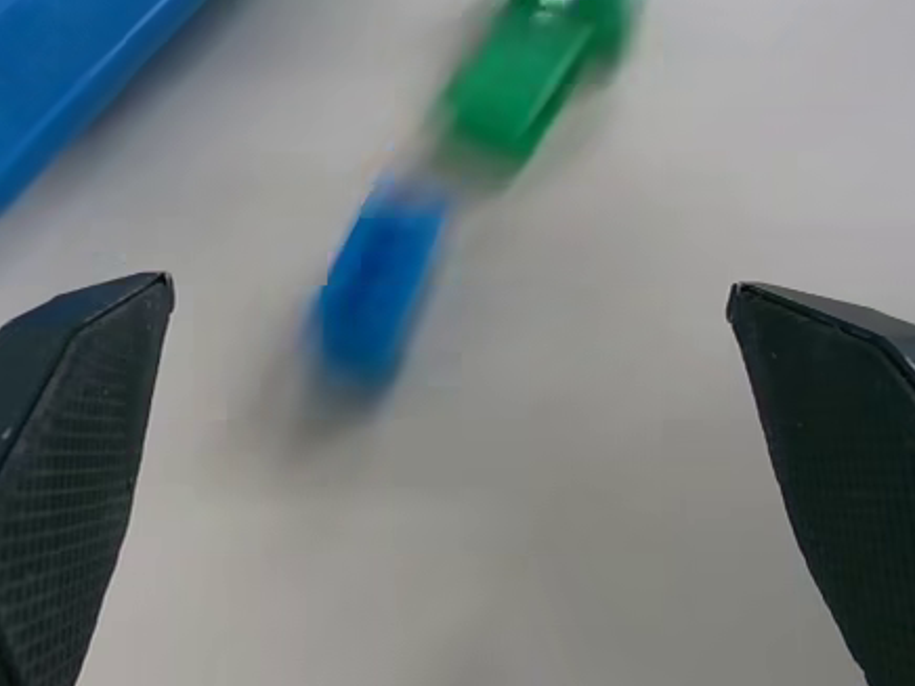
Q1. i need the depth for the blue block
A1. 154 millimeters

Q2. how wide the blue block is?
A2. 18 millimeters

